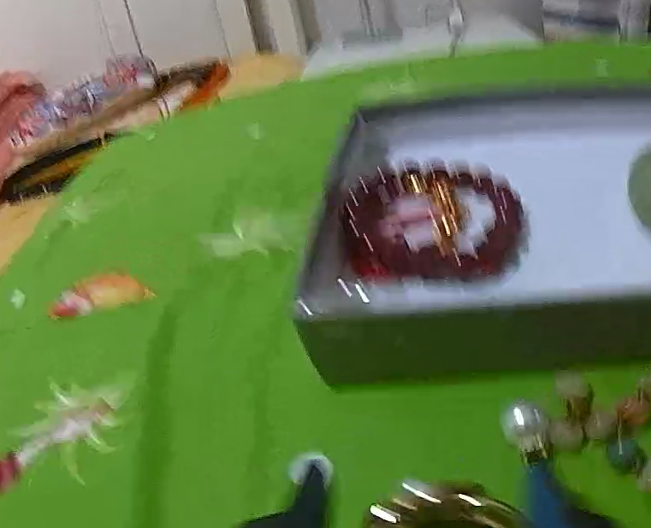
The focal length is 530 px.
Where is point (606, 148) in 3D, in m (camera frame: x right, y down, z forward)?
(0.145, -0.066, 0.248)

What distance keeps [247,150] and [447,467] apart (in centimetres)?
27.8

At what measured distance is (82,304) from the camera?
264 mm

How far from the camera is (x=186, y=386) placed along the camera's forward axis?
192 mm

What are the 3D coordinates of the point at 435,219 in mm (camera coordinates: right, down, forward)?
(47, -20, 223)

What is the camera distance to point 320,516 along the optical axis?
0.100 meters

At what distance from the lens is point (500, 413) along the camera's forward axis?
146 millimetres

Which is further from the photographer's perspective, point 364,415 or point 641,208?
point 641,208

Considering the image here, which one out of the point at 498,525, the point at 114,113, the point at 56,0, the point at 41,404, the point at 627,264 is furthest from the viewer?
the point at 56,0

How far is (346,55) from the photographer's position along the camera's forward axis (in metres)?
1.158

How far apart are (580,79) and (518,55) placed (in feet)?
0.263

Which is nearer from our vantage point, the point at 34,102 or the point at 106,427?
the point at 106,427

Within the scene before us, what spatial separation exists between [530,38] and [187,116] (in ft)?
2.756

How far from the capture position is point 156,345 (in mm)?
216

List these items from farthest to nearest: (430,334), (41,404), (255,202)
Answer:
(255,202), (41,404), (430,334)

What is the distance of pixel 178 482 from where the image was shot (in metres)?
0.158

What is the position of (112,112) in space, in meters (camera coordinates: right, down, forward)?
(-0.451, -0.323, 1.011)

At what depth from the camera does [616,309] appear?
5.18 inches

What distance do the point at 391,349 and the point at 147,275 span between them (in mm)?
157

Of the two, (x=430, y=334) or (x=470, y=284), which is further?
(x=470, y=284)

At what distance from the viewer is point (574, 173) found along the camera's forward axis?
236 mm

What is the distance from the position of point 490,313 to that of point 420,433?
0.042m

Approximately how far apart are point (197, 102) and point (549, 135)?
3.246 ft
